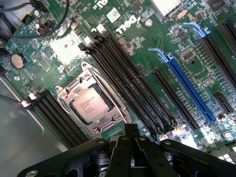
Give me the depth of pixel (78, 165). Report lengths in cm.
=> Roughly 8.7 centimetres.
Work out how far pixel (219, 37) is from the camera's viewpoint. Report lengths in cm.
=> 15.1 centimetres, roughly.
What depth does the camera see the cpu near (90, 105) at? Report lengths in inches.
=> 7.8 inches, roughly.
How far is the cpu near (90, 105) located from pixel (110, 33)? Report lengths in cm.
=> The distance is about 9.6 centimetres.
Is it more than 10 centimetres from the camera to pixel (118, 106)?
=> yep
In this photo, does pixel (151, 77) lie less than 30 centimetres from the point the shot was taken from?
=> yep
